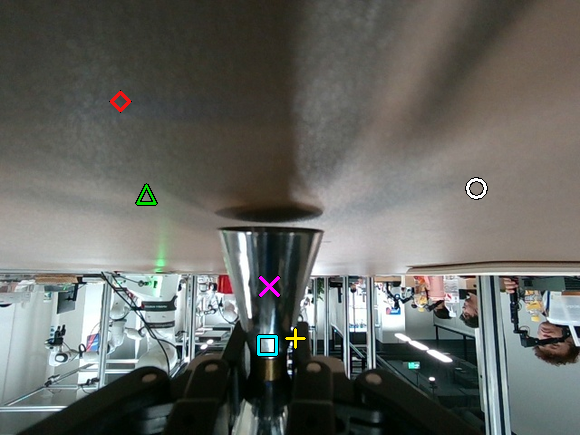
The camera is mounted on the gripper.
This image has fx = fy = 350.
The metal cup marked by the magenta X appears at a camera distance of 12.0 cm.
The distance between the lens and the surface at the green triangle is 10.4 cm.
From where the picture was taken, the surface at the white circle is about 9.8 cm away.
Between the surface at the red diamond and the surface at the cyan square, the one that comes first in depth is the surface at the red diamond.
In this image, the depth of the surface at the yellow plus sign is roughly 14.1 cm.
